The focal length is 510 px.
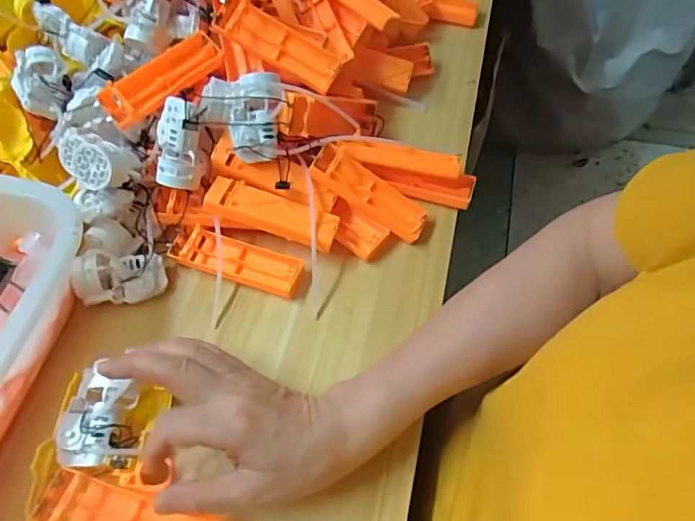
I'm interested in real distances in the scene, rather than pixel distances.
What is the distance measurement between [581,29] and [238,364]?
3.954 feet

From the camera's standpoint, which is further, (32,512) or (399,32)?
(399,32)

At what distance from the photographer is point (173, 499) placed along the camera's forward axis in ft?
0.992

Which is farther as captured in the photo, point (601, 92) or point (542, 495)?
point (601, 92)

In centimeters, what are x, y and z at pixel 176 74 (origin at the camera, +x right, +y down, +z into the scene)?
(-14.8, -16.0, 44.3)

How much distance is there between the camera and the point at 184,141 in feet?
1.340

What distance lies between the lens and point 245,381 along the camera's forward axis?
1.079ft

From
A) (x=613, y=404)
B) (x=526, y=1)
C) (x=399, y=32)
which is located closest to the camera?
(x=613, y=404)

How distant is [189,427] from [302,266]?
16.4 cm

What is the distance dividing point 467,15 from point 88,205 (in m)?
0.471

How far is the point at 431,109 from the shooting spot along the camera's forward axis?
0.543 metres

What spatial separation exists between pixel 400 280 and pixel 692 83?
1597 mm

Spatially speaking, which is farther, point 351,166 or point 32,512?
point 351,166

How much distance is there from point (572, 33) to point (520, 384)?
1153 millimetres

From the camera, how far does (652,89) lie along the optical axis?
4.158ft

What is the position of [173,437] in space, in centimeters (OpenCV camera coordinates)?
(-10.2, 10.3, 29.9)

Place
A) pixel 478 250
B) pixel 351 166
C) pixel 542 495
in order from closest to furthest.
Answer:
pixel 542 495 < pixel 351 166 < pixel 478 250

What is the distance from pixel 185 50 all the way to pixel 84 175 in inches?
5.44

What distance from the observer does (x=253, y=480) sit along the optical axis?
0.301 m

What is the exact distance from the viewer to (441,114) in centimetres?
55.2

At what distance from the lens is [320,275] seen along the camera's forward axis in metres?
0.424

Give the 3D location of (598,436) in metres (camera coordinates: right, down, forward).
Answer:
(0.111, 0.078, 0.228)

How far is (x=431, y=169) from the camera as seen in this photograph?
445 millimetres
